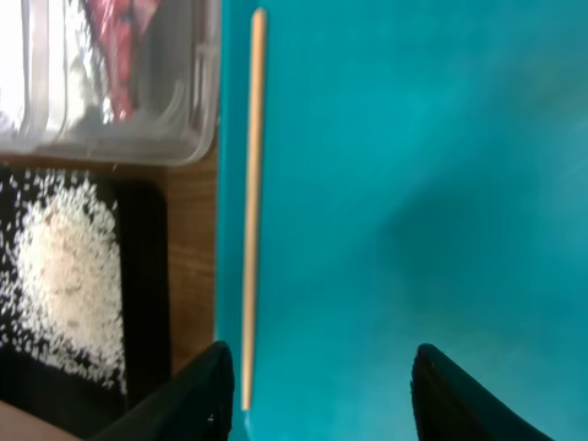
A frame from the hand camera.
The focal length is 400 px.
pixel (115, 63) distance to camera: 225 mm
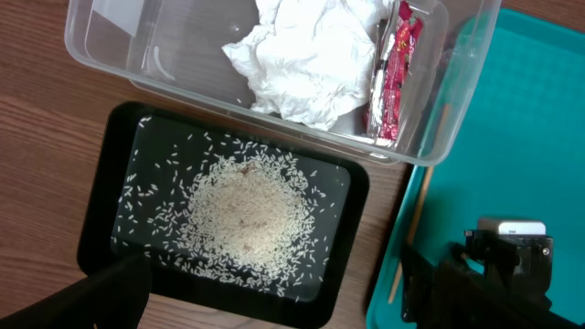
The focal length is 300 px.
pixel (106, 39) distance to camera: 258 mm
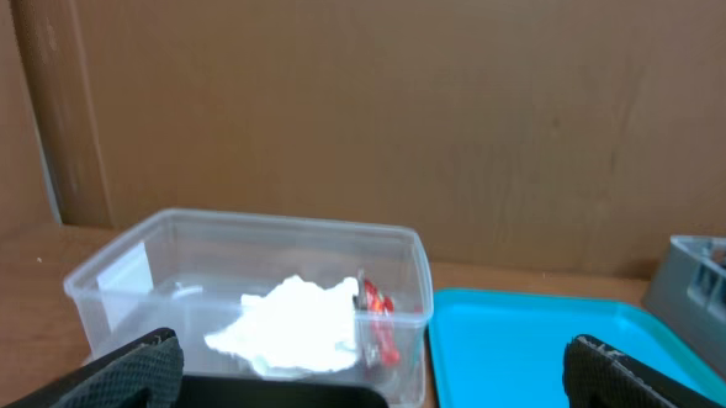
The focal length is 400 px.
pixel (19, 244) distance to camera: 605 mm
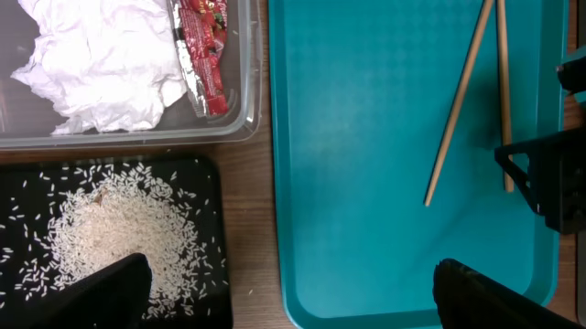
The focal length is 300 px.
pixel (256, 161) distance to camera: 308 mm
